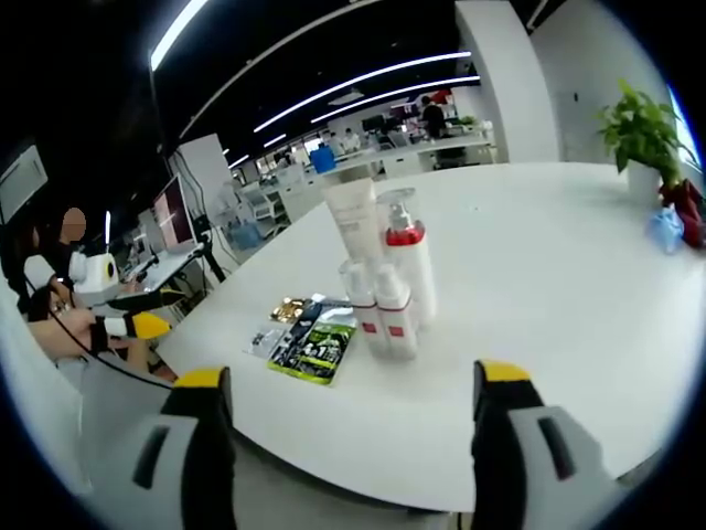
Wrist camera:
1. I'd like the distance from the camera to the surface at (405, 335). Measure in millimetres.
217 millimetres
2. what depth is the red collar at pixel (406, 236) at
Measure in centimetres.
21.9 centimetres
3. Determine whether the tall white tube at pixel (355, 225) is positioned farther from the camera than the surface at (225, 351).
no
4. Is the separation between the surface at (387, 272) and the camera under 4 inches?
no
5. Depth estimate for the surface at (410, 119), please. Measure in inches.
151.0 inches
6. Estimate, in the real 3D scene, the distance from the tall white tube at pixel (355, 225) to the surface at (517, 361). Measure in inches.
9.0 inches
